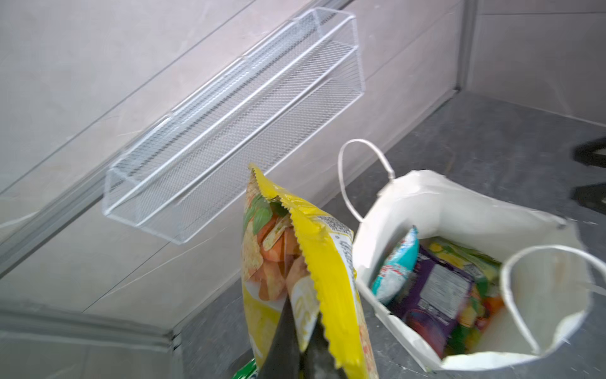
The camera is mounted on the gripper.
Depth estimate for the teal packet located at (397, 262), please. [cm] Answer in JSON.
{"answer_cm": 35.6}
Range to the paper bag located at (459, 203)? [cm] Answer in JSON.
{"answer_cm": 31.3}
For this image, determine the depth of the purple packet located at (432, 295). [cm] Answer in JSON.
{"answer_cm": 35.8}
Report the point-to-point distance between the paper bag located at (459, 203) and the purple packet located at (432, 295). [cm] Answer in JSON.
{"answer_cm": 15.8}
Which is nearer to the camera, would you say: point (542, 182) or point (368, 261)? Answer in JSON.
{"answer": "point (368, 261)"}
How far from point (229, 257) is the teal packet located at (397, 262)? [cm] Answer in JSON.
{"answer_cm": 46.0}
